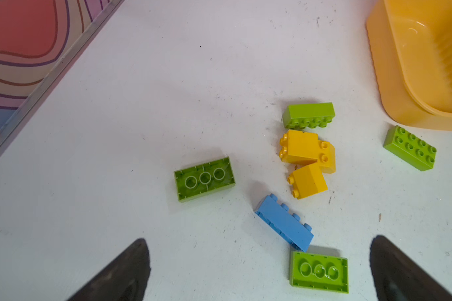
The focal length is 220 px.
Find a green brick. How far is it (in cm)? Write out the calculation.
Pixel: (207, 178)
Endpoints: (177, 187), (232, 171)
Span in pixels = √((232 − 177)² + (187 − 171)²) = 57 px
Physical span ≈ 6.4 cm
Distance = focal length × physical span ÷ span in pixels = 220 × 6.4 ÷ 57 = 24.7 cm
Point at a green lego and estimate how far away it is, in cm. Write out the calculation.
Pixel: (402, 142)
Endpoints: (404, 160), (417, 138)
Span in pixels = √((417 − 404)² + (160 − 138)²) = 26 px
Physical span ≈ 3.5 cm
Distance = focal length × physical span ÷ span in pixels = 220 × 3.5 ÷ 26 = 29.6 cm
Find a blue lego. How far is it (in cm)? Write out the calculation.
Pixel: (284, 222)
Endpoints: (262, 201), (310, 243)
Span in pixels = √((310 − 262)² + (243 − 201)²) = 64 px
Physical span ≈ 6.5 cm
Distance = focal length × physical span ÷ span in pixels = 220 × 6.5 ÷ 64 = 22.3 cm
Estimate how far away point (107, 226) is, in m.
0.24
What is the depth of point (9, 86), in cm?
29.4
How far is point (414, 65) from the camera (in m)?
0.40
